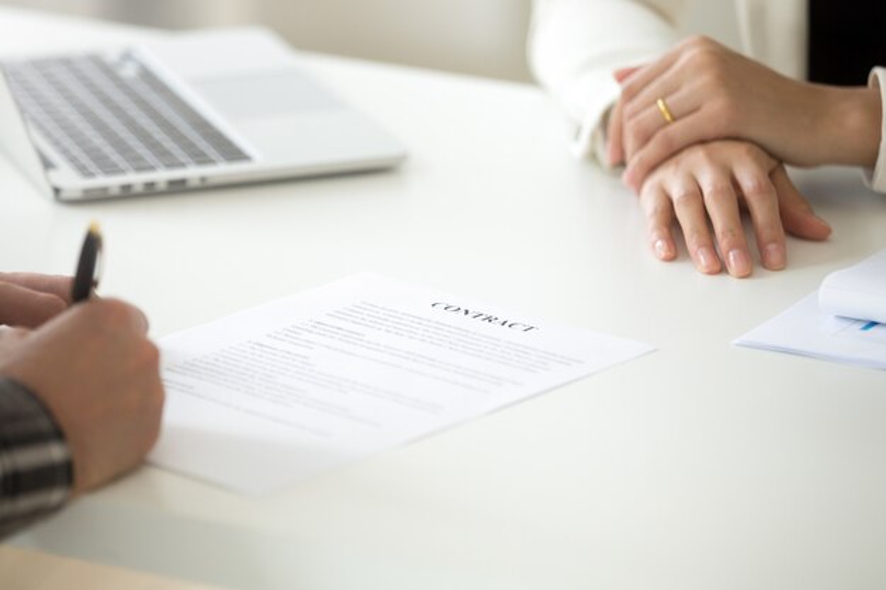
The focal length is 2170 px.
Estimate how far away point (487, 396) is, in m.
1.296
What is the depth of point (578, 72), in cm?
186.2
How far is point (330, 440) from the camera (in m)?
1.247
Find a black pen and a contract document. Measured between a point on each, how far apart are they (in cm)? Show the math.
Black pen: at (88, 265), depth ≈ 124.4 cm
Contract document: at (350, 379), depth ≈ 130.6 cm
Gap in the image plane ≈ 16.2 cm
Depth gap = 130.6 − 124.4 = 6.2 cm
Total distance = √(gap in the image plane² + depth gap²) = √(16.2² + 6.2²) = 17.3 cm
